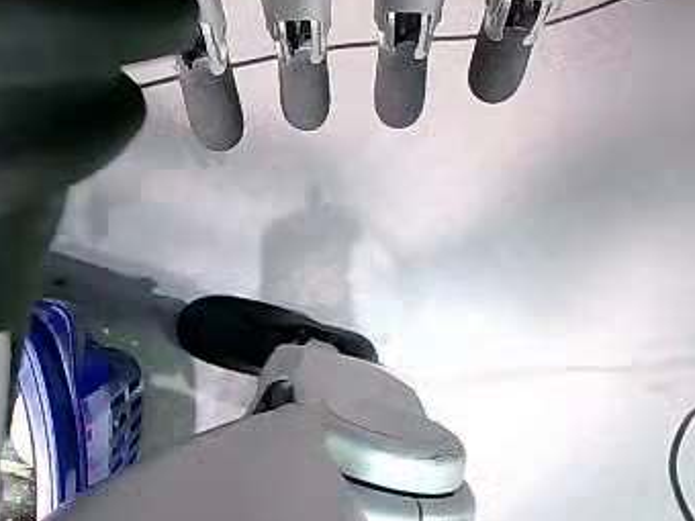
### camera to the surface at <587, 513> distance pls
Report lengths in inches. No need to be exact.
25

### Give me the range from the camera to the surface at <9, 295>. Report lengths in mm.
60

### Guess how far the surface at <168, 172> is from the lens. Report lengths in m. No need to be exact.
0.63

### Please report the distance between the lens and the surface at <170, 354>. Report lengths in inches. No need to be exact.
25

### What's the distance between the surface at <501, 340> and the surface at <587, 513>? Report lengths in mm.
188

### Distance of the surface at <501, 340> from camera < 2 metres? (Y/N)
Y

